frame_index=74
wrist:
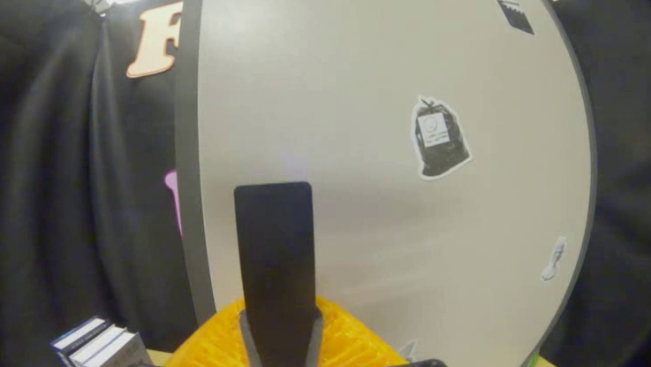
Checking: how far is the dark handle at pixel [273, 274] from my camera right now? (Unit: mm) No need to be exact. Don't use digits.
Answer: one hundred eight millimetres
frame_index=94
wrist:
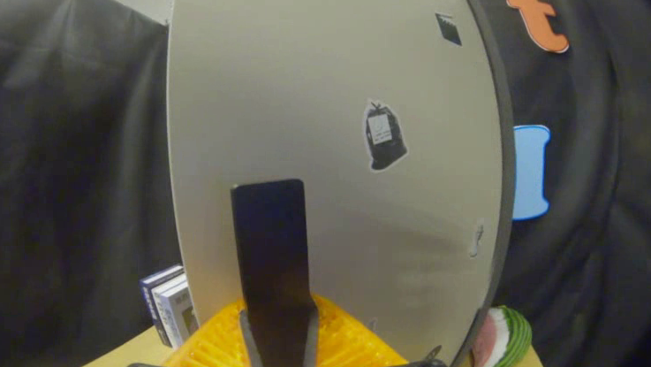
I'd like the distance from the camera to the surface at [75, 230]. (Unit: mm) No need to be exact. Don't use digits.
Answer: five hundred fifty-five millimetres
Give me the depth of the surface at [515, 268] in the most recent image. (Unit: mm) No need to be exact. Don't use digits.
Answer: seven hundred thirty-four millimetres
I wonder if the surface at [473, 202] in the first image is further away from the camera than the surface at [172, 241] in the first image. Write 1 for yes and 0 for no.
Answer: 0
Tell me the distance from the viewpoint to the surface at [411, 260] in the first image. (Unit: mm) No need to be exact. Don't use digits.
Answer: one hundred fifty-six millimetres
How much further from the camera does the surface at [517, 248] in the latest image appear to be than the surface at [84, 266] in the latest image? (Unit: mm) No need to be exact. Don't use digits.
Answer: one hundred sixty-two millimetres
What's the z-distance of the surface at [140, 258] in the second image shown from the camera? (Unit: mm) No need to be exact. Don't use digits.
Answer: seven hundred fifty-one millimetres
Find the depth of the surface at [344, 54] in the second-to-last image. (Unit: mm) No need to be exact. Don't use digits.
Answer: one hundred forty-three millimetres
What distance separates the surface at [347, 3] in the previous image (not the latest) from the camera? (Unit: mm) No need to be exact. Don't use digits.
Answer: one hundred forty-three millimetres
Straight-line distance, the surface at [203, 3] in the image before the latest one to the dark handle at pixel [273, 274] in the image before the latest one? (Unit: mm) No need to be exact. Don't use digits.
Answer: one hundred seventy-four millimetres
